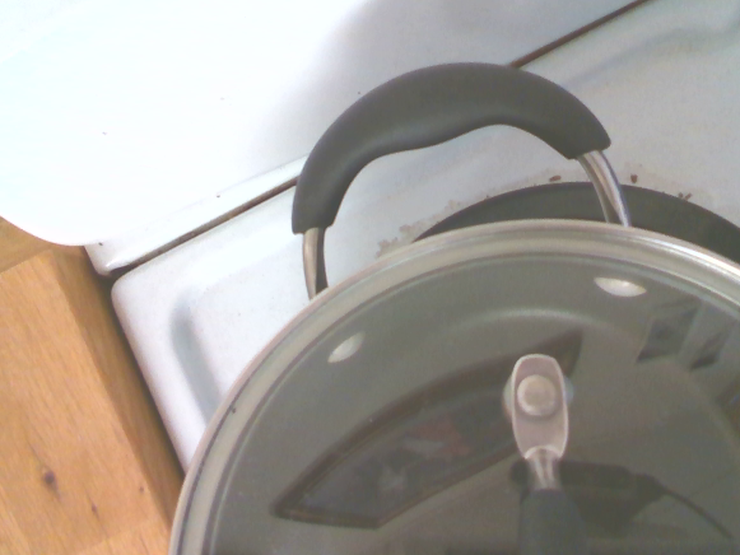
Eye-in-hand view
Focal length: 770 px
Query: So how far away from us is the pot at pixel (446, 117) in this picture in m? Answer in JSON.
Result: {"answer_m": 0.204}
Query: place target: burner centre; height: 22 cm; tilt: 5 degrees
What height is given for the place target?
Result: 22 cm
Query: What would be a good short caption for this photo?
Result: Lidded pot on a white stove
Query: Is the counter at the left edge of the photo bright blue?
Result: No, it is a light brown wood colour.
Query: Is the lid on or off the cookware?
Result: On
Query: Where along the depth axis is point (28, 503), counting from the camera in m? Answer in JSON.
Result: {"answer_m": 0.312}
